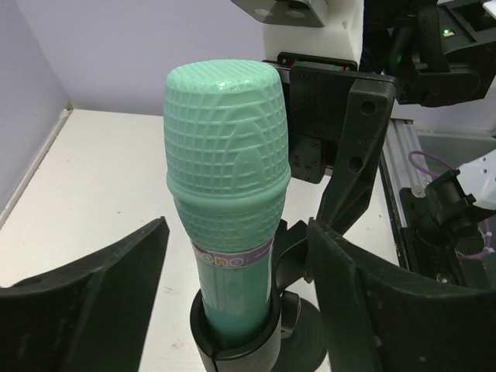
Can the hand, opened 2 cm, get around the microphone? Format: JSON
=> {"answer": false}
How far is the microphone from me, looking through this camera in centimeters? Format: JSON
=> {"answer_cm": 9}
